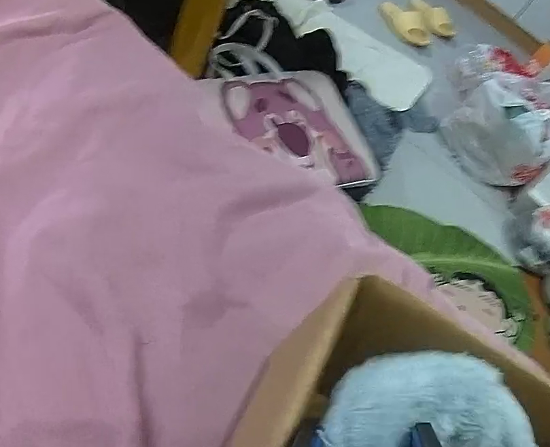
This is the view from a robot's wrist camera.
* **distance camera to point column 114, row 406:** 8.5 in
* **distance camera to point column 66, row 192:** 10.8 in
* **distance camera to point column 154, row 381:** 9.1 in
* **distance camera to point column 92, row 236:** 10.4 in
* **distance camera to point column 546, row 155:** 43.1 in
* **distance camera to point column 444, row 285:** 37.7 in
